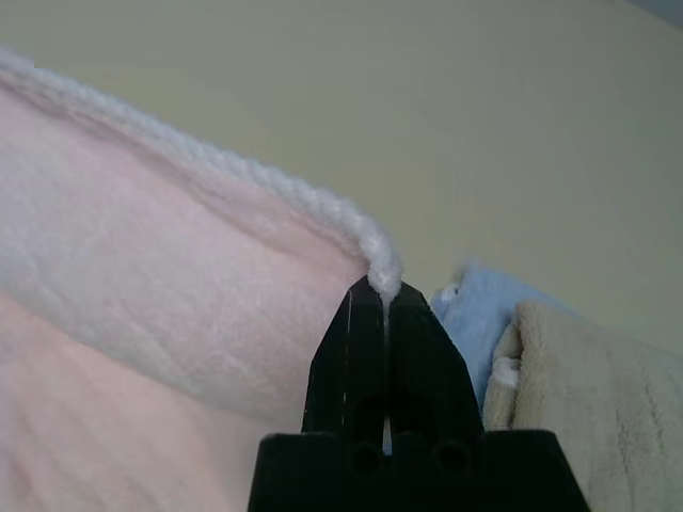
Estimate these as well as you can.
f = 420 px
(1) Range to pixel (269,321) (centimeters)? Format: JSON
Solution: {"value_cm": 18}
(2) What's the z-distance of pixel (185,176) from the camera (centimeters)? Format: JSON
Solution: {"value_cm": 18}
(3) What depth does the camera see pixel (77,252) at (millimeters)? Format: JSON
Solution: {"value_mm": 191}
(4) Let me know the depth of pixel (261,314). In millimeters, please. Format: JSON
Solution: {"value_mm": 176}
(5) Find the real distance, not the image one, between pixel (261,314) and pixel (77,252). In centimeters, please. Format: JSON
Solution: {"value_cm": 9}
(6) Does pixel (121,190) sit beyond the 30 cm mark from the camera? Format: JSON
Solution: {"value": false}
